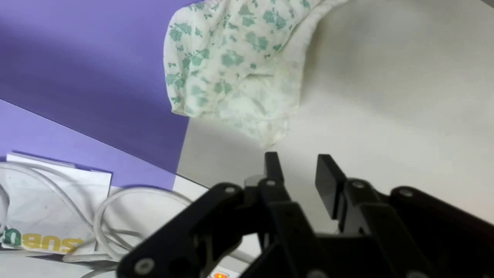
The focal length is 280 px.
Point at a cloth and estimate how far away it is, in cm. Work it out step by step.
Position in the image: (237, 41)
Opposite edges: (170, 23), (302, 72)
Apparent size = sqrt((302 - 170)^2 + (72 - 23)^2) = 141 px
Actual size: about 18.2 cm
Distance from the camera = focal length * actual size / apparent size = 280 * 18.2 / 141 = 36.1 cm
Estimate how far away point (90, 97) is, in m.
0.361
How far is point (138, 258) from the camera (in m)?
0.083
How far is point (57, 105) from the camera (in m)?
0.359
